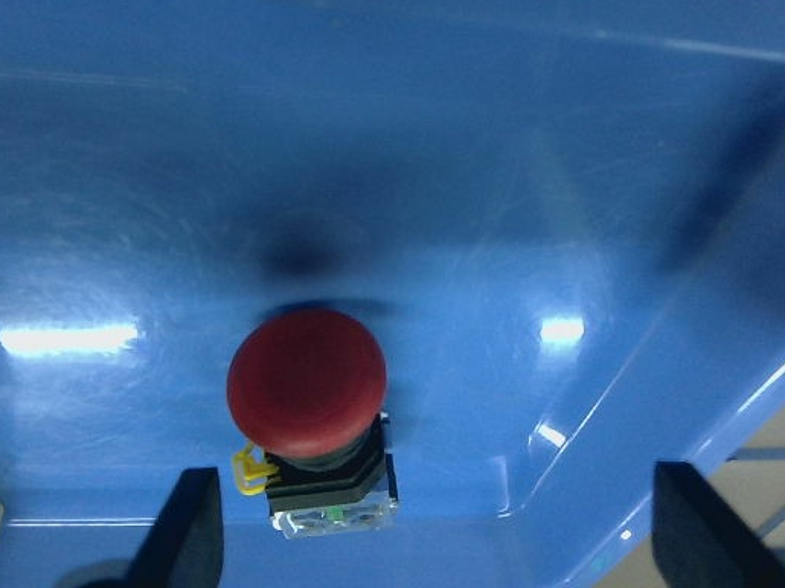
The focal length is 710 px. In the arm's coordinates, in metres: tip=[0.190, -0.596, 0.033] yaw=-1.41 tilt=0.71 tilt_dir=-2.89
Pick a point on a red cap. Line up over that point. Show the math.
Red cap: at (305, 383)
Spot straight below the gripper: (410, 334)
Gap right in the picture ~ -0.026 m
Gap up in the picture ~ 0.019 m (measured parallel to the ground, though from here the point appears below the landing spot)
Picture right, in the arm's axes = (cos(yaw), sin(yaw)) = (cos(-1.41), sin(-1.41)) = (0.160, -0.987)
Picture up, in the arm's axes = (-sin(yaw), cos(yaw)) = (0.987, 0.160)
Move = gap right * picture right + gap up * picture up = -0.026 * (0.160, -0.987) + 0.019 * (0.987, 0.160) = (0.015, 0.029) m
New position = tip + move = (0.190, -0.596) + (0.015, 0.029) = (0.205, -0.567) m
Length of the move = sqrt(0.015**2 + 0.029**2) = 0.033 m
Lined up before the move (within 0.02 m)? 0.033 >= 0.02, so no
